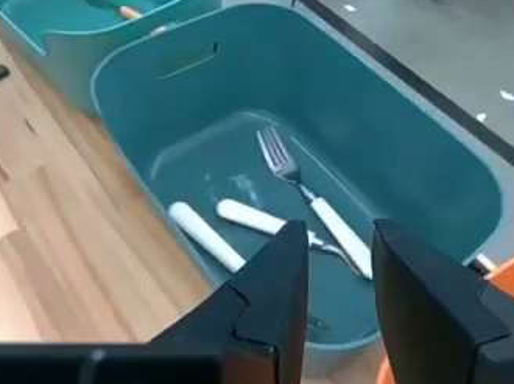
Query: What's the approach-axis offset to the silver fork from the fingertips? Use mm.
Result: 338
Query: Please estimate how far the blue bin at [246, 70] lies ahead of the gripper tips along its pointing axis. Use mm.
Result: 369
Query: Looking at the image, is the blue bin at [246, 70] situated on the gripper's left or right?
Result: left
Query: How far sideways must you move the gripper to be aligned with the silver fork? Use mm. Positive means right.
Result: -26
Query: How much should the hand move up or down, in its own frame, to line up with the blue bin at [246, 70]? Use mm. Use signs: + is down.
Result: 38
